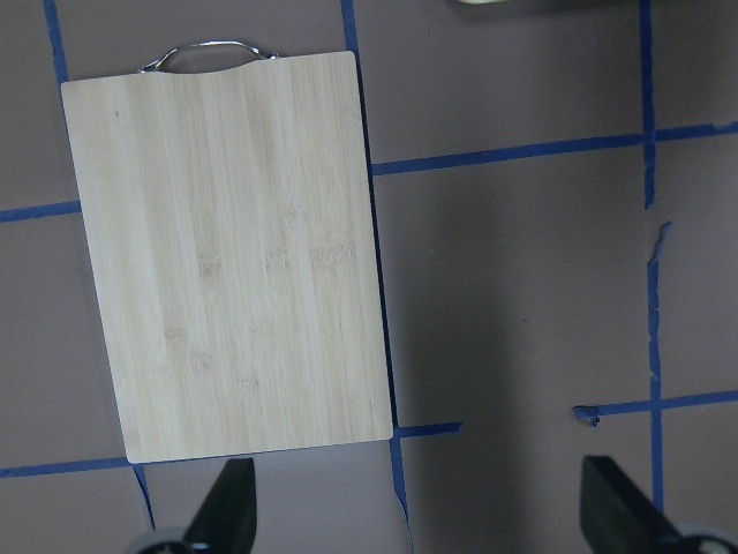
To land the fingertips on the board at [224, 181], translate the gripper 138 mm left, 106 mm up and 299 mm forward.
